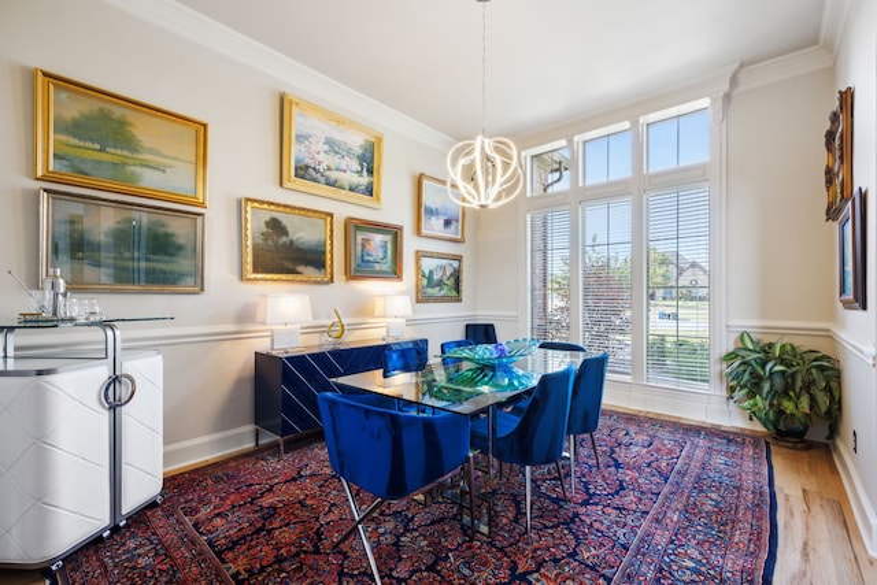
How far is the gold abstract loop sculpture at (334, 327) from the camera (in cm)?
378.7
